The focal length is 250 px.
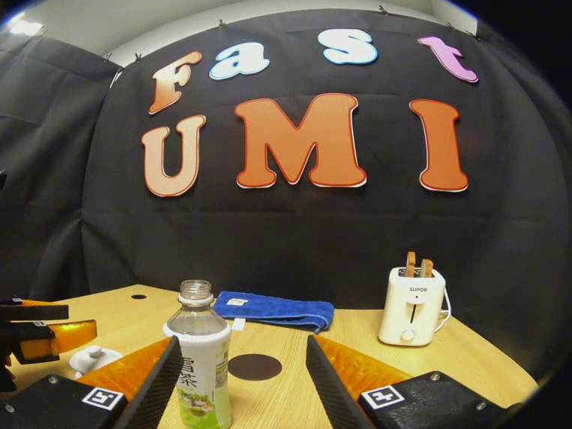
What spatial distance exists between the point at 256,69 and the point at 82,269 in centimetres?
111.2

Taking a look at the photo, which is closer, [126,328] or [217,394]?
[217,394]

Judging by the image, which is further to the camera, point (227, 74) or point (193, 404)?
point (227, 74)

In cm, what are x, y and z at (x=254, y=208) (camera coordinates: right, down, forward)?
(-8.1, -1.7, 62.1)

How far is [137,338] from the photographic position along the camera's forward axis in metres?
0.353

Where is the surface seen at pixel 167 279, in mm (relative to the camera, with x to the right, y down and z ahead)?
(-380, 237, 684)

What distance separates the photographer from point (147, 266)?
2.308 ft

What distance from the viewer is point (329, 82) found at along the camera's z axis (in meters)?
0.575

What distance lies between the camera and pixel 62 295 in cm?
63.6

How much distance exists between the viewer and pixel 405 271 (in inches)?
19.40

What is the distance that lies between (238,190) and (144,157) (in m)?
0.413

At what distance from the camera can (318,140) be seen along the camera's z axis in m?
0.578

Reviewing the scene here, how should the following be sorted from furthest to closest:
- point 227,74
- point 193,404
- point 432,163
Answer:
point 227,74 > point 432,163 > point 193,404

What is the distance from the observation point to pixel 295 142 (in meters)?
0.593

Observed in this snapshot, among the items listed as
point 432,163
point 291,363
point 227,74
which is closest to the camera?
point 291,363

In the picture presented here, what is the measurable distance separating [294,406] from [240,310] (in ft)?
1.115

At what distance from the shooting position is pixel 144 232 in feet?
2.324

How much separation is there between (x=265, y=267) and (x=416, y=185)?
1.481ft

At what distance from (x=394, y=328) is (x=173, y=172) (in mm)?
757

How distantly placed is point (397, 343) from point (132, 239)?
2.842 feet

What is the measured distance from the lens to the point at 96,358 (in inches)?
8.31

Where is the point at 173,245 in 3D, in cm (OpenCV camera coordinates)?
(-34.5, 10.6, 67.8)

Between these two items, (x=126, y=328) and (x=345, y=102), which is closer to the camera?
(x=126, y=328)
